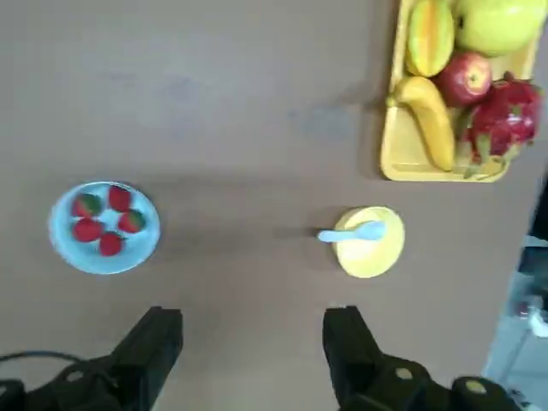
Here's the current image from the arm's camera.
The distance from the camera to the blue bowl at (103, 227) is 432 millimetres.
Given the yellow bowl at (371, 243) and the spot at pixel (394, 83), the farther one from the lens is the yellow bowl at (371, 243).
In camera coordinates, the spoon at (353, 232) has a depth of 512 millimetres.
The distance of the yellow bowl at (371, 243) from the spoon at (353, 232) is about 76 millimetres.
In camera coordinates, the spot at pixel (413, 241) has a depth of 608 millimetres.
